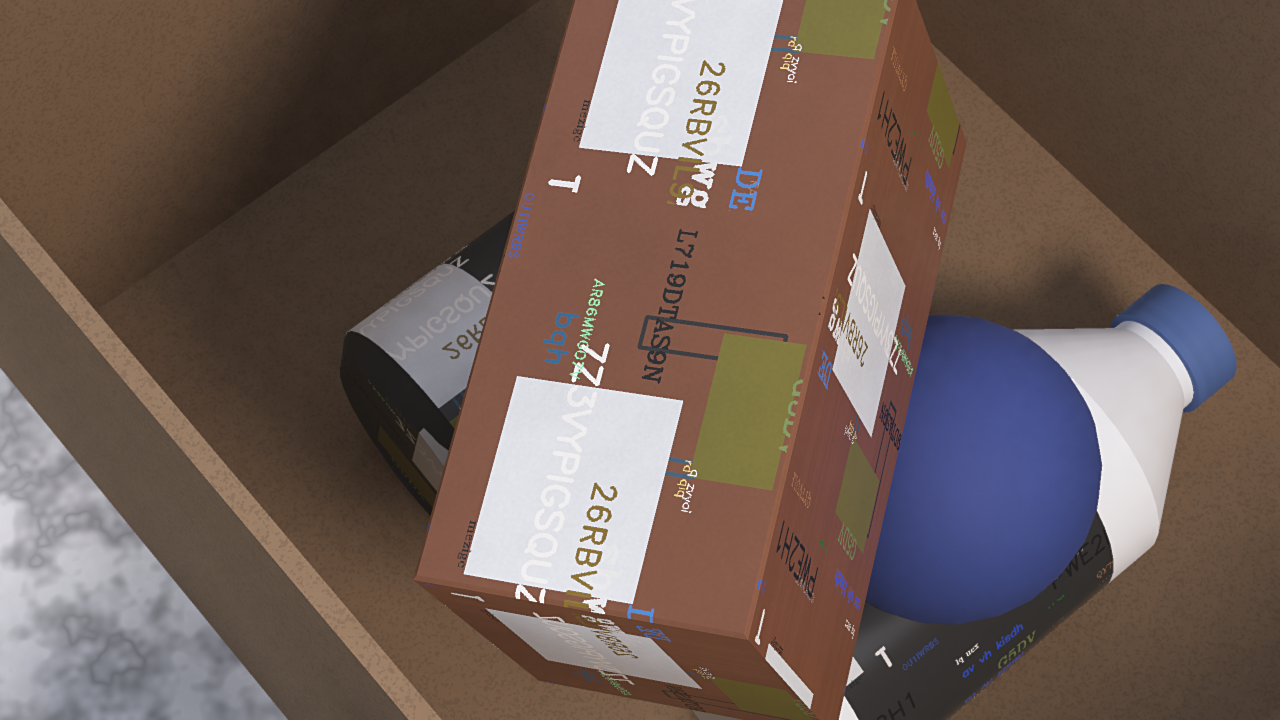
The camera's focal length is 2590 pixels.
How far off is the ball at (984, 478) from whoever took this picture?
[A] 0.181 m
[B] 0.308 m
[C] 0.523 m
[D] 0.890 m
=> [C]
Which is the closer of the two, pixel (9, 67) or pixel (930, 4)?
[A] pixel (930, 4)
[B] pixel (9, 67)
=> [B]
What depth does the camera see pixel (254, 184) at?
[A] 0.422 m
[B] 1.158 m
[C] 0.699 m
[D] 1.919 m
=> [C]
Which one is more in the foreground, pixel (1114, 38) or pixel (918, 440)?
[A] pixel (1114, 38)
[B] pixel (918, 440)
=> [B]
